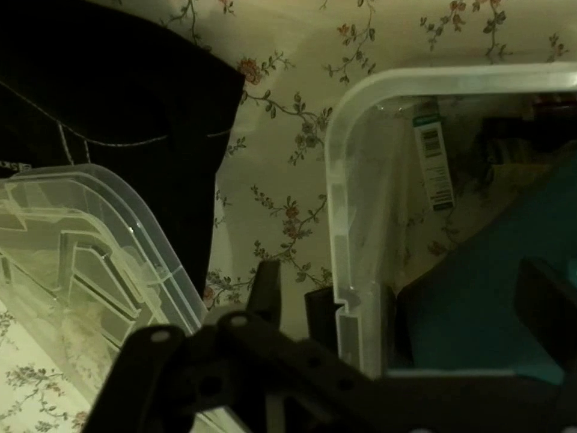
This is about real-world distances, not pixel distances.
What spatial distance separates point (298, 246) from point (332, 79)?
19.3cm

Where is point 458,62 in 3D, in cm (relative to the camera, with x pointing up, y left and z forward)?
(14.6, -16.1, 40.9)

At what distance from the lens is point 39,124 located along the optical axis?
0.363 metres

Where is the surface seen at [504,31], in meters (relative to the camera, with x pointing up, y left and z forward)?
(0.169, -0.197, 0.391)

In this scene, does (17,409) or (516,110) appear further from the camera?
(17,409)

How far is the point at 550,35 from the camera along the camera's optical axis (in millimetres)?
385

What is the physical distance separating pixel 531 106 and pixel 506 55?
0.176 ft

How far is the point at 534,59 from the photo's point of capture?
0.395 m

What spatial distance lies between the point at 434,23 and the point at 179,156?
26.0 centimetres

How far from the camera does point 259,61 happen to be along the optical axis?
1.447 ft

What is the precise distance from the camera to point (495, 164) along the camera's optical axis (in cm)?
42.3

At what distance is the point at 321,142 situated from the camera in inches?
18.29

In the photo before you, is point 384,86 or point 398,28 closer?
point 384,86

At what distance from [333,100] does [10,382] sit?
0.615 m

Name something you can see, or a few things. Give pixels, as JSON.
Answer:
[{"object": "lid", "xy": [69, 241]}]

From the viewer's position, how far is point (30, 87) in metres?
0.322

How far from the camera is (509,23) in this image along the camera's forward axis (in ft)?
1.271

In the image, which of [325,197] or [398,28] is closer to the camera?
[398,28]
